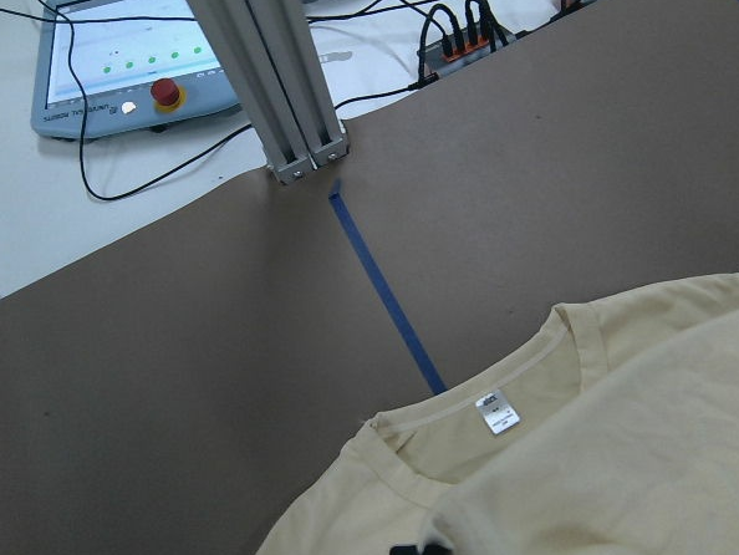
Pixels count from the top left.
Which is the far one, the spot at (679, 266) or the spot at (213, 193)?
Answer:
Comparing how far the spot at (679, 266) and the spot at (213, 193) are from the camera, the farther is the spot at (213, 193).
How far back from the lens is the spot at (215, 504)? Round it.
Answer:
The distance between the lens and the spot at (215, 504) is 40 centimeters.
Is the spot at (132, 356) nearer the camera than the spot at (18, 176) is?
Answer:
Yes
